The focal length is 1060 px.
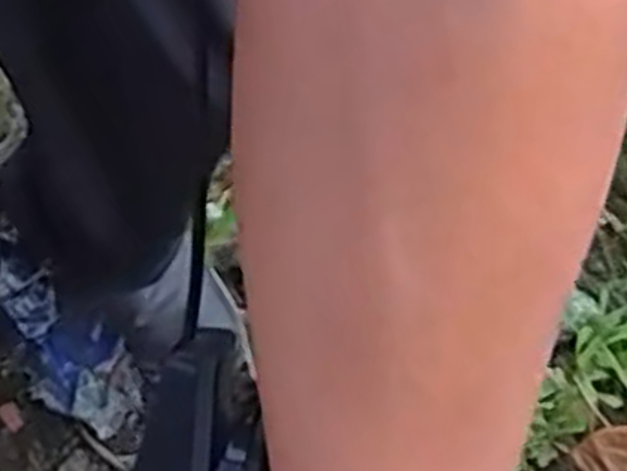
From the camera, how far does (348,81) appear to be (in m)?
0.20

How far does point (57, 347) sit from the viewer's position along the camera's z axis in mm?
995

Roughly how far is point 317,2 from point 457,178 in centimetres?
4.2

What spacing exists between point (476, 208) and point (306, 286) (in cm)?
4.1

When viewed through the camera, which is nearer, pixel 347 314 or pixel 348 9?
pixel 348 9

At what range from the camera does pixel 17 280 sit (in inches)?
39.81

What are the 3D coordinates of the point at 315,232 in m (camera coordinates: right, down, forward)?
(0.000, -0.001, 0.213)

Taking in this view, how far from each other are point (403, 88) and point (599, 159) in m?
0.04

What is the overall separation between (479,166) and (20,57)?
1.250 ft

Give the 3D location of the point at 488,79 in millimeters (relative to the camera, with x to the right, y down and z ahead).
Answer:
(31, -27, 187)

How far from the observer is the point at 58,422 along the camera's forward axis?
975 millimetres

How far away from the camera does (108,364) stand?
3.274 ft

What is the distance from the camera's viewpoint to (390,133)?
19.5 centimetres

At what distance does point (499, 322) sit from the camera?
0.714 feet

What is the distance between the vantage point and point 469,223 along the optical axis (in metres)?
0.20

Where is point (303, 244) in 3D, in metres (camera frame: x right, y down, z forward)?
(-0.002, 0.002, 0.217)

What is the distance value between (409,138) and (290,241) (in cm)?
3.9

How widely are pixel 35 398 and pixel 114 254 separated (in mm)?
386

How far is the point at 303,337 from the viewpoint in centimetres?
22.7
